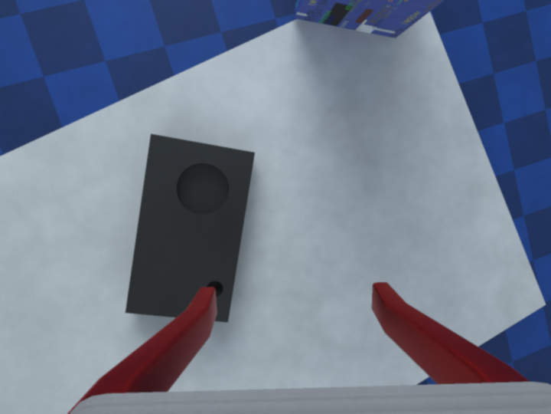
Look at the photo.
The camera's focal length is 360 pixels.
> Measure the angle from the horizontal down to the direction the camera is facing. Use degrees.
Roughly 79 degrees
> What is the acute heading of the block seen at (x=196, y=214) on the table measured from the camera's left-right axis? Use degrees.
Roughly 81 degrees
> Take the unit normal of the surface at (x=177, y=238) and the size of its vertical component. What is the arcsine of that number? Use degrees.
Roughly 90 degrees
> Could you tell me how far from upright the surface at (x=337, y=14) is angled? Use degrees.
Roughly 0 degrees
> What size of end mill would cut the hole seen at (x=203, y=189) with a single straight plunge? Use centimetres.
Roughly 4 cm
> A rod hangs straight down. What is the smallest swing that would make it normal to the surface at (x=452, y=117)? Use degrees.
Roughly 0 degrees
